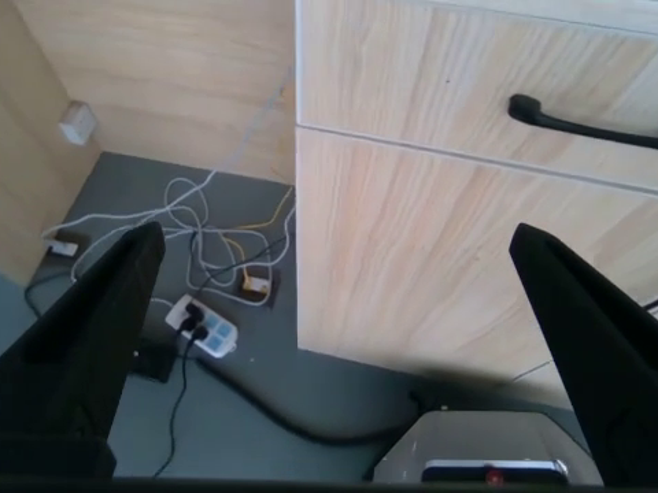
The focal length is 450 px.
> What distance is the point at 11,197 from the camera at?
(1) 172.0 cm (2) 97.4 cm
(2)
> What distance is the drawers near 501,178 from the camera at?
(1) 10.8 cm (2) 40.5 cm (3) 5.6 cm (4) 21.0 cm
(2)
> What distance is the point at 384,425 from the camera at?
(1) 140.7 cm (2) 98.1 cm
(2)
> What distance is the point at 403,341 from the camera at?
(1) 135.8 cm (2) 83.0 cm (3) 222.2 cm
(2)
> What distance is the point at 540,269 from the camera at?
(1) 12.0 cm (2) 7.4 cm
(1)
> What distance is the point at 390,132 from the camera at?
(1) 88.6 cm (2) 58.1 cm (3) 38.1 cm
(3)
